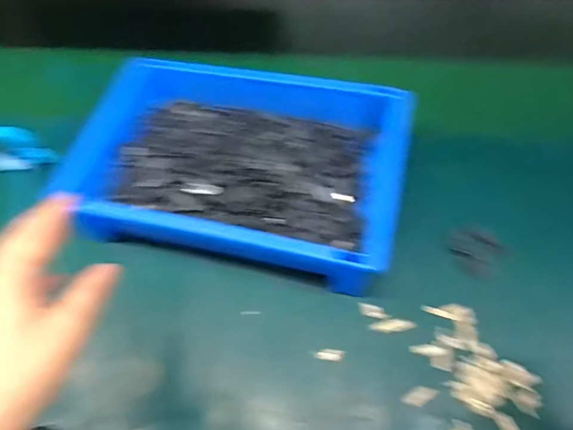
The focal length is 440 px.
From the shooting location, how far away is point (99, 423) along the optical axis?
0.372 metres

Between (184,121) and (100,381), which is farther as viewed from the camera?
(184,121)

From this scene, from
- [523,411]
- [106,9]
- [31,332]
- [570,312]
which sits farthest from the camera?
[106,9]

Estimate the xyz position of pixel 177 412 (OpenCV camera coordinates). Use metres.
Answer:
(-0.098, 0.176, 0.389)

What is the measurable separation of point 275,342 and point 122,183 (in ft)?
0.726

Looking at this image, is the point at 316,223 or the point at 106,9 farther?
the point at 106,9

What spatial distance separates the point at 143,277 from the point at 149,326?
46 millimetres

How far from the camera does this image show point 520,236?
41.9 centimetres

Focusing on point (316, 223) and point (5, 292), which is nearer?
point (5, 292)

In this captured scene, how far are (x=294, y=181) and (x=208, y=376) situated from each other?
0.202 meters

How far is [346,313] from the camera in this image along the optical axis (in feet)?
1.300

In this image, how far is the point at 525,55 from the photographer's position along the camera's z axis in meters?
0.668

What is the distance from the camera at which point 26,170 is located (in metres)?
0.487

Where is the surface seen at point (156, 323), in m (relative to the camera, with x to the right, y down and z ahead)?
(-0.123, 0.102, 0.410)

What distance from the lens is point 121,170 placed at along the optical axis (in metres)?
0.455

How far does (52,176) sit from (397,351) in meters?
0.377

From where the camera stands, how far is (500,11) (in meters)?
0.658

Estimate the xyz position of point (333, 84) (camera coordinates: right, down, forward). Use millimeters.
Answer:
(50, -139, 464)

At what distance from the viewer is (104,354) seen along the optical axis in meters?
0.393

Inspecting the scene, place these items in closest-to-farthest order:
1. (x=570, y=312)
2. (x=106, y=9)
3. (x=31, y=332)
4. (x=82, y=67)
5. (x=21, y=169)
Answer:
1. (x=31, y=332)
2. (x=570, y=312)
3. (x=21, y=169)
4. (x=82, y=67)
5. (x=106, y=9)

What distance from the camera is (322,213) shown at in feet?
1.383

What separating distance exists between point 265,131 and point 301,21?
467 millimetres

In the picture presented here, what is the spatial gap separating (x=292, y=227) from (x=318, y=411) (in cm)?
16.3
